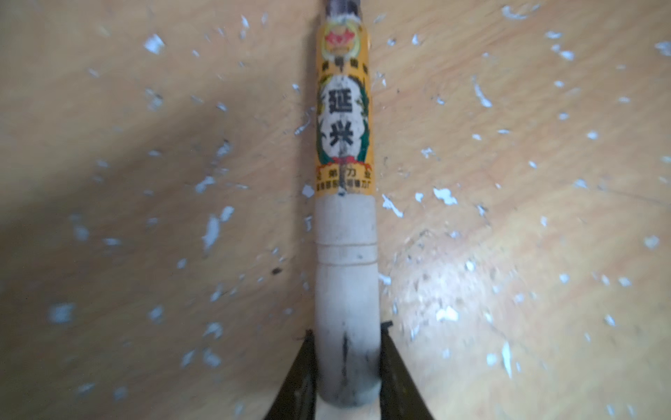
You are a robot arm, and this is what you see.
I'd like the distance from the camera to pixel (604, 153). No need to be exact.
11 centimetres

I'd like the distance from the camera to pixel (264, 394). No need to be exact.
10 centimetres

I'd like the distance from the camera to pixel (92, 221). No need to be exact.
10 centimetres

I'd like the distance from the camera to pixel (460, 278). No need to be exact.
10 centimetres

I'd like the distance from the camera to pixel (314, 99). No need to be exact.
10 centimetres

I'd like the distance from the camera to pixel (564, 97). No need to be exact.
11 centimetres

